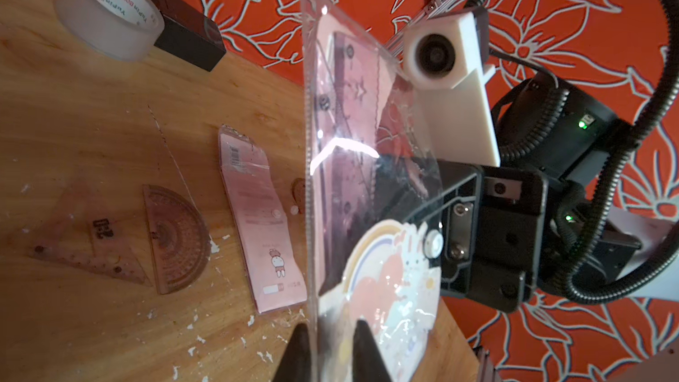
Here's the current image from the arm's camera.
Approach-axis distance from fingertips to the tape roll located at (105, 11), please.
28.9cm
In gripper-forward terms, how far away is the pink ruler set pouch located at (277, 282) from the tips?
18.6cm
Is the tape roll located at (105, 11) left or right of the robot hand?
left
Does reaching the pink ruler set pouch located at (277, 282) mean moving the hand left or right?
left
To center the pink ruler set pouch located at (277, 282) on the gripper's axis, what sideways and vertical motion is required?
5.8cm left; 17.7cm down
